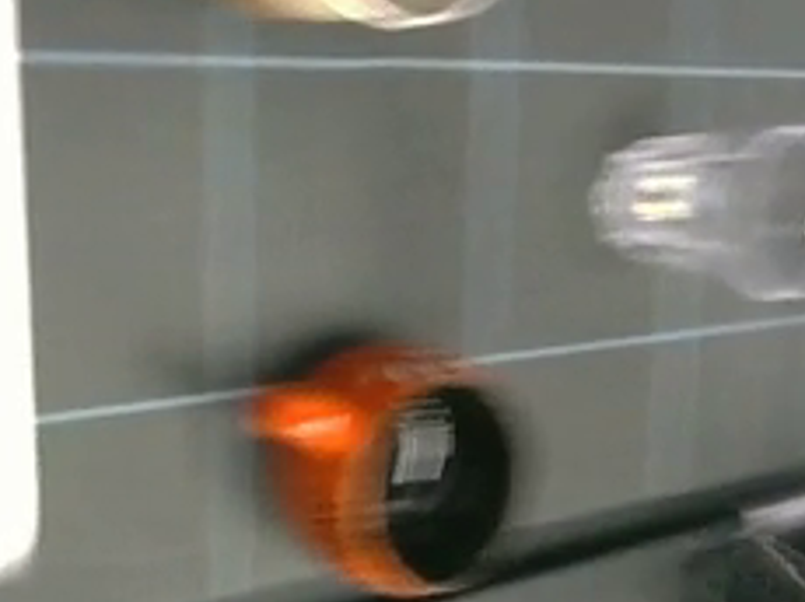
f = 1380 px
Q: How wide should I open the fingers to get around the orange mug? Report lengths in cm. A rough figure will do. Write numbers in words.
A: Eight centimetres.
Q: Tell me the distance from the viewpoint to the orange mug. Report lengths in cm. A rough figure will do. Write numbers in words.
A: Forty-seven centimetres.
